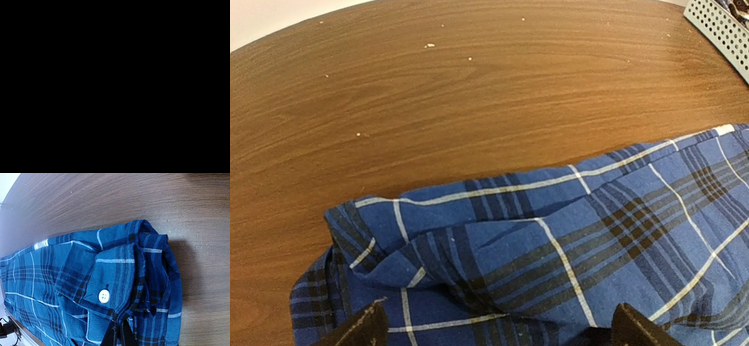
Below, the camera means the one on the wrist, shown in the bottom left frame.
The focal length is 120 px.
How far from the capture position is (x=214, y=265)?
9.5cm

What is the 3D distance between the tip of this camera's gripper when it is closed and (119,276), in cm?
4.1

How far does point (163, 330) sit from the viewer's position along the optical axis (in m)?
0.112

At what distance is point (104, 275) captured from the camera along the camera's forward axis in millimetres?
107

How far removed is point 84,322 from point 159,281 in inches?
3.75

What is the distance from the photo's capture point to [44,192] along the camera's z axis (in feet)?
0.698

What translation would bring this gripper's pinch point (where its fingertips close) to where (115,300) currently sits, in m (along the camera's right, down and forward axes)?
(-0.003, -0.022, 0.002)

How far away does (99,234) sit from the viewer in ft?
0.443

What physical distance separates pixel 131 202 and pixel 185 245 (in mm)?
76

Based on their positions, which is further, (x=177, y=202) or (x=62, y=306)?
(x=62, y=306)

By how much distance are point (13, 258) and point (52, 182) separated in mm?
241

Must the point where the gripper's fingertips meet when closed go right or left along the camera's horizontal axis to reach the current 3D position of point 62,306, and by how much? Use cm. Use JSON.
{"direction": "left", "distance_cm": 6.8}

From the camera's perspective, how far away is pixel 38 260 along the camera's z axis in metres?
0.194

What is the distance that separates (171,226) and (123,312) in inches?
3.67

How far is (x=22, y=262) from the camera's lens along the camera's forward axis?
0.233 metres

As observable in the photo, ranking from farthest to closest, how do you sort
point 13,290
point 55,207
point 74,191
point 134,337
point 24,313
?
point 13,290
point 24,313
point 55,207
point 74,191
point 134,337

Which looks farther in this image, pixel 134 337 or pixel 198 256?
pixel 198 256

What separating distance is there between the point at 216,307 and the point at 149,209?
13.1cm

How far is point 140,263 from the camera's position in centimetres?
9.5

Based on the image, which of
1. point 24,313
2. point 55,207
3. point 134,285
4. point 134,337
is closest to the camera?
point 134,337

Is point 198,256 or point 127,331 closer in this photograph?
point 127,331

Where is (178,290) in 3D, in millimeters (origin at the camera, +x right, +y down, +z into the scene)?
(59, 31, 105)

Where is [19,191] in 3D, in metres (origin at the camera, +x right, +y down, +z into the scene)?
(-0.360, -0.249, 0.304)

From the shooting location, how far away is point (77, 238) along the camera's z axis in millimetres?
152

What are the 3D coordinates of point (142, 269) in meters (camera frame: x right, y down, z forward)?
(0.020, 0.008, 0.093)

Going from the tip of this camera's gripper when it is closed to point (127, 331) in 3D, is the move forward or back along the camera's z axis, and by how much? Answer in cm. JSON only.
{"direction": "back", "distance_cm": 2.1}

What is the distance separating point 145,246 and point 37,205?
27.0 cm
